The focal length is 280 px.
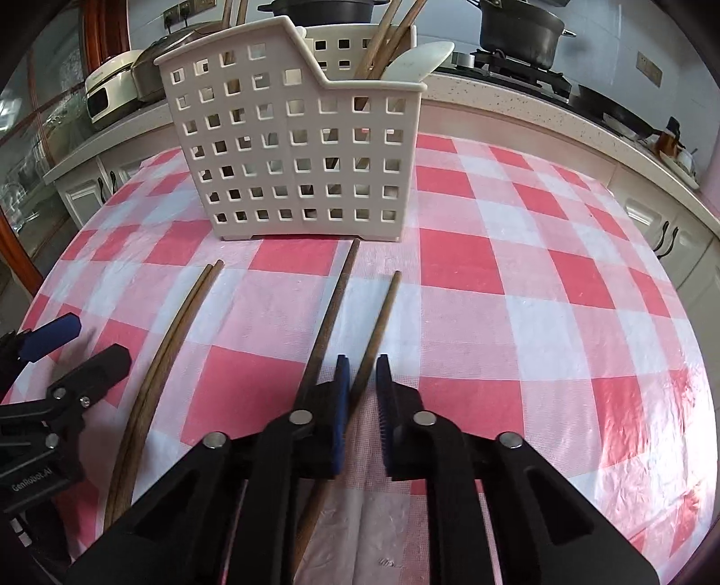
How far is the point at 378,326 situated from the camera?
0.475 ft

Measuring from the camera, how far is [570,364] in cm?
12.9

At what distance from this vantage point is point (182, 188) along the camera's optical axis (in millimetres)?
261

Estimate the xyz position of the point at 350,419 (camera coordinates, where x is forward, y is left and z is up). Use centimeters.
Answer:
(11.5, 0.5, -5.4)

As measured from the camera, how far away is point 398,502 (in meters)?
0.093

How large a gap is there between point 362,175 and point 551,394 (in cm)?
16.3

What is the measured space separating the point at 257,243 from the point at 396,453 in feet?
0.557

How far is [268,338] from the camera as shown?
0.466 ft

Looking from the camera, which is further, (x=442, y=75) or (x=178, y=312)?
(x=442, y=75)

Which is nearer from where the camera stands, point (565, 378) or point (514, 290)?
point (565, 378)

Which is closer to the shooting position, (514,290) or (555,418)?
(555,418)

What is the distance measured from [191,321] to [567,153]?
0.527 metres

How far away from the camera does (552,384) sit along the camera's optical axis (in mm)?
122

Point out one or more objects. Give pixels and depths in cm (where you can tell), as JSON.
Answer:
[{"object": "perforated utensil basket", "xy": [292, 149], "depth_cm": 13.5}, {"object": "white spoon", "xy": [418, 58]}]

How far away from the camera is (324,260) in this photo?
0.583 feet

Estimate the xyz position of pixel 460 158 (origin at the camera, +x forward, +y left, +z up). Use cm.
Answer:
(29.3, -12.0, 17.0)

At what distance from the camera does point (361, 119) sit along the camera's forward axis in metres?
0.120

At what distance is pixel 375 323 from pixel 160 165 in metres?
0.452
